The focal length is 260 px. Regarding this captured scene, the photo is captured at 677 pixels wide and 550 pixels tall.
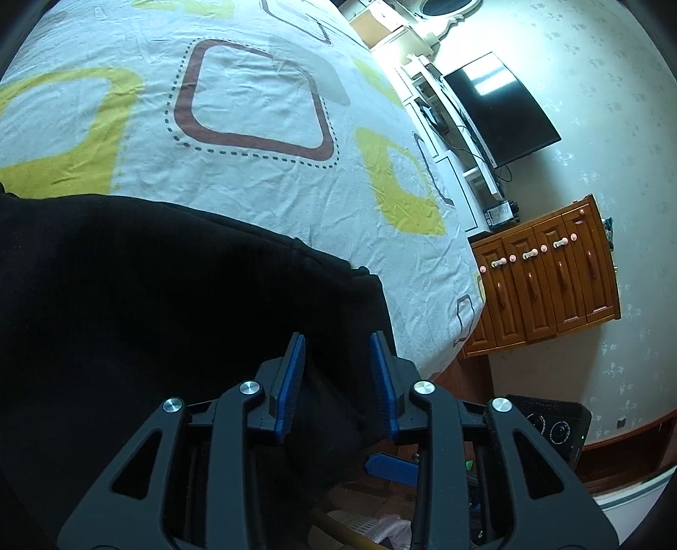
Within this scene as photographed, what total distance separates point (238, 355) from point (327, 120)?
0.316 metres

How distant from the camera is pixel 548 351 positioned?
1.298 m

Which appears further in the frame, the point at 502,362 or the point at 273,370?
the point at 502,362

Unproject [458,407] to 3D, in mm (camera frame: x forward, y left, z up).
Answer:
(67, -38, -42)

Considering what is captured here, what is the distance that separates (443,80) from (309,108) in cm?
182.8

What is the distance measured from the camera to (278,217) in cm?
20.9

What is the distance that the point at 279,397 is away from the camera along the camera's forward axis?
7.3 cm

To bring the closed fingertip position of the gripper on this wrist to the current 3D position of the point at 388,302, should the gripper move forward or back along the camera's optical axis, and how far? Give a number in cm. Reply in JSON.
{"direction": "forward", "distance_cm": 14.4}

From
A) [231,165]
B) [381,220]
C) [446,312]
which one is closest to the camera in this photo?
[231,165]

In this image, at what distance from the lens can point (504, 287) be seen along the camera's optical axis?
1.158m

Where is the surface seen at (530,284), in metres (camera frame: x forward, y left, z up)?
(1.052, -0.976, -0.056)

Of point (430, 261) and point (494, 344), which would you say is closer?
point (430, 261)

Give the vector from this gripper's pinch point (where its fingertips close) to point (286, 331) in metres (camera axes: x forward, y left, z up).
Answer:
(0.000, 0.026, 0.005)

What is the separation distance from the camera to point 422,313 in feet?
1.066

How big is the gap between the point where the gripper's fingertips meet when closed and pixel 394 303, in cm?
16.3

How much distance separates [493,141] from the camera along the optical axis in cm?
122.7

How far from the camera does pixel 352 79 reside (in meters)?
0.440

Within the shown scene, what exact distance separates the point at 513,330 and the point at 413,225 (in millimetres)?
1162

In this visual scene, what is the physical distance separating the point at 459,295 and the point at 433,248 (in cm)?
10.8

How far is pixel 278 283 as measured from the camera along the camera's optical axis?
126 millimetres

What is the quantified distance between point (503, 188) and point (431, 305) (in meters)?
1.543

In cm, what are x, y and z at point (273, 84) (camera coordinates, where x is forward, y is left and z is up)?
(25.8, 8.2, 23.8)

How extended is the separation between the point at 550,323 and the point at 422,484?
141.1 centimetres

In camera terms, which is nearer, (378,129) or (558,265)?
(378,129)

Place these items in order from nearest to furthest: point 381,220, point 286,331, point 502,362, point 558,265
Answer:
point 286,331, point 381,220, point 558,265, point 502,362

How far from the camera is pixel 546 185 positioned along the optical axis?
3.942 feet

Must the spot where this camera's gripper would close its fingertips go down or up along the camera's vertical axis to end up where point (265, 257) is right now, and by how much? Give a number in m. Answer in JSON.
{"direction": "up", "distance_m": 0.042}
